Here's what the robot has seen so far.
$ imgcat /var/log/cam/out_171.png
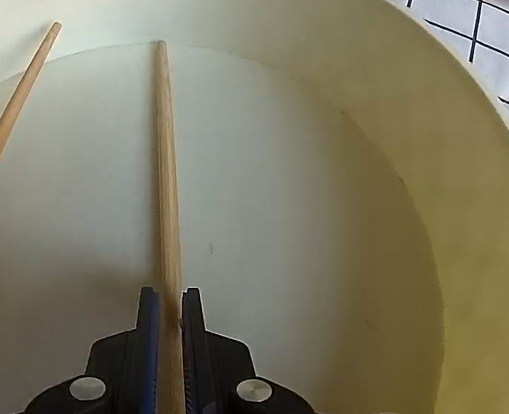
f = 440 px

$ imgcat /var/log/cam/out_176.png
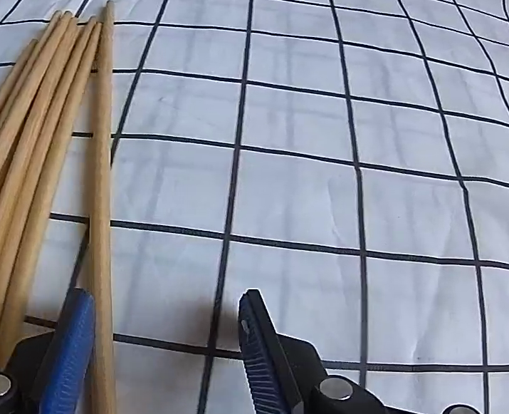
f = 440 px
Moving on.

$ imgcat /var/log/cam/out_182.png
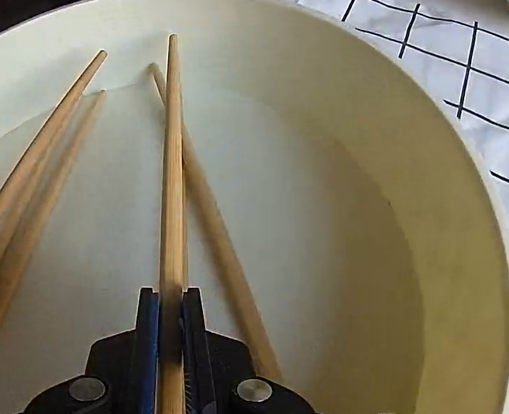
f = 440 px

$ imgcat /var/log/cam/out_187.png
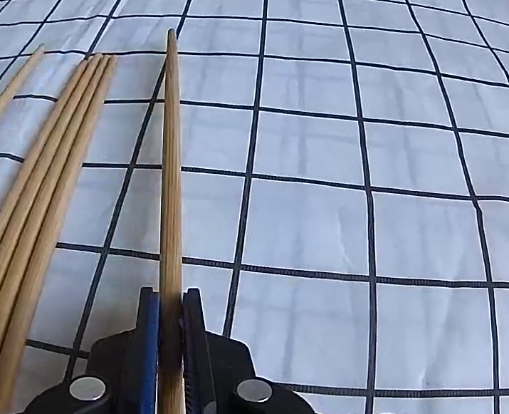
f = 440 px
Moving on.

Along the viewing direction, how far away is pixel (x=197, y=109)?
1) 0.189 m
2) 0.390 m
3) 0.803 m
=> 1
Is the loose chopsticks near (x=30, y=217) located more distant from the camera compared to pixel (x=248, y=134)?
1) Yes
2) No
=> 2
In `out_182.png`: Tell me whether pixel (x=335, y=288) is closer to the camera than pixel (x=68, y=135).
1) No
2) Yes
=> 2
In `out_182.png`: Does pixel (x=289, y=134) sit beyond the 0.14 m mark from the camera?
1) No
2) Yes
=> 2
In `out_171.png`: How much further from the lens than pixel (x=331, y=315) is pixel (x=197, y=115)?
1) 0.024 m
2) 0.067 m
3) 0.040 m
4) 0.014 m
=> 3
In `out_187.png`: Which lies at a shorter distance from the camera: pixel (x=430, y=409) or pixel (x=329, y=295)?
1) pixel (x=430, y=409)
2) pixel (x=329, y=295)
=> 1
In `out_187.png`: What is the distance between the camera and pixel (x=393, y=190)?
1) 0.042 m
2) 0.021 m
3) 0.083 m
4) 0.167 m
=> 4
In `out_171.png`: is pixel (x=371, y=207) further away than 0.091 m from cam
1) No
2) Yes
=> 2
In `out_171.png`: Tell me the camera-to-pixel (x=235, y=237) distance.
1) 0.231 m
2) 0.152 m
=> 2
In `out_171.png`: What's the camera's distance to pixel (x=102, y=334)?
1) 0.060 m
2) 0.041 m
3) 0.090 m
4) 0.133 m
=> 4
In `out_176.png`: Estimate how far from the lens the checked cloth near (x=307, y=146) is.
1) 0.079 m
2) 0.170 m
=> 2
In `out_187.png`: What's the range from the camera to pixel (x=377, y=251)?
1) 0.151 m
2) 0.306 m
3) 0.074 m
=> 1
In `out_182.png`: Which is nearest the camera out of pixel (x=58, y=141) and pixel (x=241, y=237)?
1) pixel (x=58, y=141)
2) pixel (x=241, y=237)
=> 2
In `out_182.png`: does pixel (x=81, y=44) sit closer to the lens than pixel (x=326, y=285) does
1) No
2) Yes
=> 1
